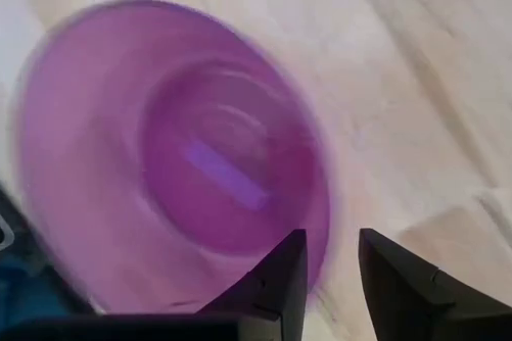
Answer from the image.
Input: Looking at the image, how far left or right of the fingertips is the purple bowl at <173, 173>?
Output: Left by 7.4 centimeters
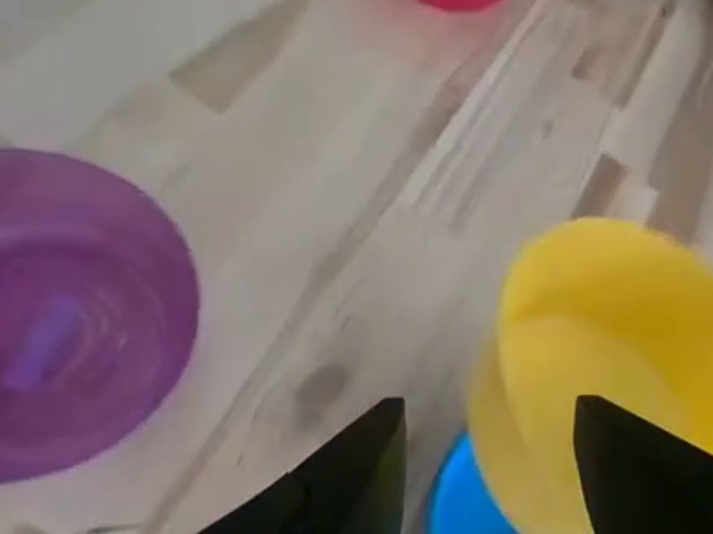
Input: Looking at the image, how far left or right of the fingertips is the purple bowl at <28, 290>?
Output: Left by 18.1 centimeters
